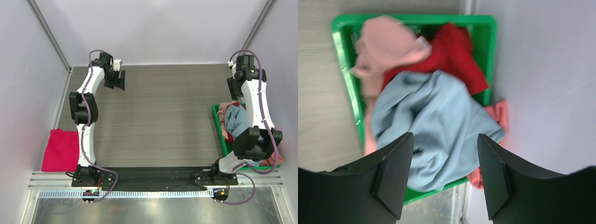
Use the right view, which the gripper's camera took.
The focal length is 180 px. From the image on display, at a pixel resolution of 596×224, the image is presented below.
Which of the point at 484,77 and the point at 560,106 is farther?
the point at 484,77

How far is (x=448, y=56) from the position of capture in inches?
11.07

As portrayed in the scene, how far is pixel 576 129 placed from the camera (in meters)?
0.239

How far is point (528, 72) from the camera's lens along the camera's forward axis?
0.293 m

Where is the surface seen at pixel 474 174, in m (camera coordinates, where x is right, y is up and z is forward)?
(0.058, -0.138, 0.398)

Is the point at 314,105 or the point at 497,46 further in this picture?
the point at 497,46

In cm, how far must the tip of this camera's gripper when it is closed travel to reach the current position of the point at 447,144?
18.5

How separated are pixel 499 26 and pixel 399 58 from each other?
0.705ft

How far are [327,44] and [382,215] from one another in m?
0.287

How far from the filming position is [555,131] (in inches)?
10.56

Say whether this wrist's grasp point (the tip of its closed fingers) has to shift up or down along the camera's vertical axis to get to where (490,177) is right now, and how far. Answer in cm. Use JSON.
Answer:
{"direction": "down", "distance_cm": 1.9}

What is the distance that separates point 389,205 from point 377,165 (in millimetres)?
30

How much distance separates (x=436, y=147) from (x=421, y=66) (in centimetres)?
13.7

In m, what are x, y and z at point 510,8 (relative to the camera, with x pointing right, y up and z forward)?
(0.104, 0.172, 0.300)

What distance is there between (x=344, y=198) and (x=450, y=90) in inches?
8.09

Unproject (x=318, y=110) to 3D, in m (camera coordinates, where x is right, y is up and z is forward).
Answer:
(-0.220, 0.002, 0.308)

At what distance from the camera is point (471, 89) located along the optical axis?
1.101 feet

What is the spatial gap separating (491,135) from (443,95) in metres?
0.158

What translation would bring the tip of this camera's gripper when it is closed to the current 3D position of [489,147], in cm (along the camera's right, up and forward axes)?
(2.7, -0.3, -4.4)

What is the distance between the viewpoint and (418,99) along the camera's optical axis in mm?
225

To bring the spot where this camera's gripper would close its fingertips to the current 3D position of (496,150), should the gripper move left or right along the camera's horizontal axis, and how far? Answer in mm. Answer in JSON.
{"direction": "right", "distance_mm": 29}

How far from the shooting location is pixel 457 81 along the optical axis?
10.25 inches

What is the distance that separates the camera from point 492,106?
1.231 feet

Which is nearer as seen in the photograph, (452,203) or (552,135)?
(552,135)

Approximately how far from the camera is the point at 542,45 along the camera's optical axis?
261 mm

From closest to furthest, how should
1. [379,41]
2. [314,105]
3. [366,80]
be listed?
1. [379,41]
2. [366,80]
3. [314,105]

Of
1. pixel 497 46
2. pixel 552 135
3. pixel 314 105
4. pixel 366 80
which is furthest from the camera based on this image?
pixel 497 46
